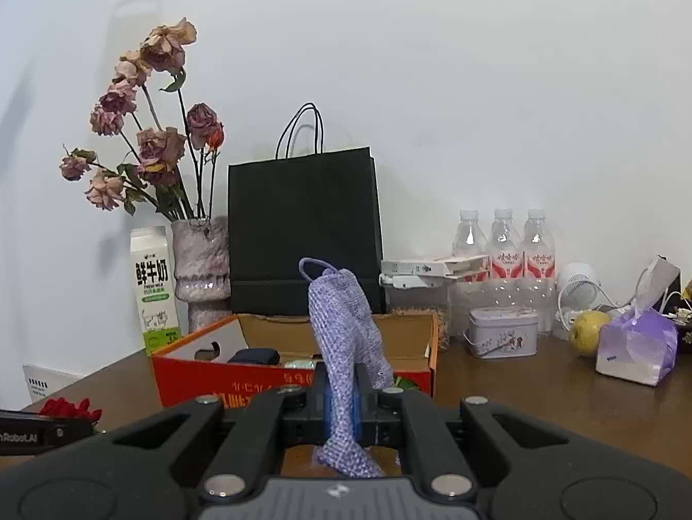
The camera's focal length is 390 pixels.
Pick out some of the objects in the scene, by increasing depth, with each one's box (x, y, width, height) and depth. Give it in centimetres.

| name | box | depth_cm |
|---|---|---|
| red flower | [38, 397, 64, 27] | 19.7 |
| purple tissue pack | [596, 309, 81, 77] | 36.6 |
| red cardboard box | [151, 313, 288, 94] | 39.7 |
| yellow fruit | [569, 311, 42, 45] | 46.8 |
| red flower | [206, 123, 18, 28] | 49.7 |
| white tin box | [464, 307, 74, 52] | 53.5 |
| dried rose bouquet | [60, 18, 164, 203] | 54.0 |
| plastic water bottle | [522, 209, 34, 70] | 59.1 |
| plastic water bottle | [488, 208, 35, 70] | 59.9 |
| black paper bag | [228, 148, 156, 167] | 60.5 |
| milk carton | [130, 226, 51, 129] | 62.2 |
| stone flower vase | [172, 216, 59, 116] | 63.0 |
| plastic water bottle | [452, 210, 36, 71] | 63.0 |

